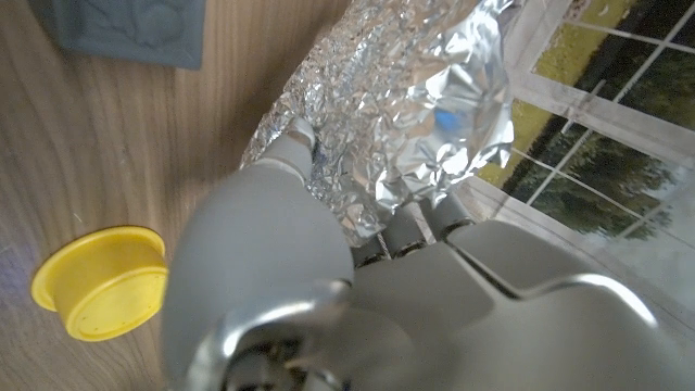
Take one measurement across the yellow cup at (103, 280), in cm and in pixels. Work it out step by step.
Real size ≈ 8.9 cm
Endpoints: (81, 236), (129, 332)
Apparent size = √((129 − 81)² + (332 − 236)²) = 107 px
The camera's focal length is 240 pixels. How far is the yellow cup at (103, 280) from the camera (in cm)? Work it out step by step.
Depth = focal length × real size / apparent size = 240 × 8.9 / 107 = 20.0 cm
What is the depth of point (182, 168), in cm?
22.0
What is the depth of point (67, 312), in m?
0.177
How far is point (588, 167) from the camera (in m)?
0.411
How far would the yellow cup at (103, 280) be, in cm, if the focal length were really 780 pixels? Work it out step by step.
Depth = focal length × real size / apparent size = 780 × 8.9 / 107 = 64.9 cm
